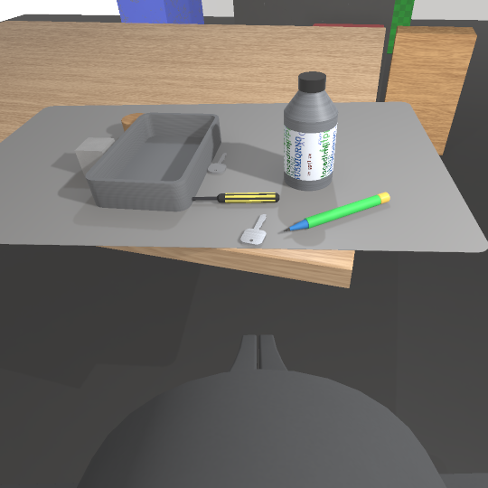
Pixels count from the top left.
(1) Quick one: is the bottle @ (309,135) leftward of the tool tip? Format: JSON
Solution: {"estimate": false}
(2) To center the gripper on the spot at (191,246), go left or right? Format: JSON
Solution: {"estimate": "left"}
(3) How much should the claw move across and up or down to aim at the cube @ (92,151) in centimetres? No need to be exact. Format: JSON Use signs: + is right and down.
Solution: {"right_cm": -21, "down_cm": -7}
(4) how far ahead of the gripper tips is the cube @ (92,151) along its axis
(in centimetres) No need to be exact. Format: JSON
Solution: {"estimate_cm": 36}
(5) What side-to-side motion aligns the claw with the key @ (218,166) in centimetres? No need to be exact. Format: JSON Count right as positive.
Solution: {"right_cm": -5}
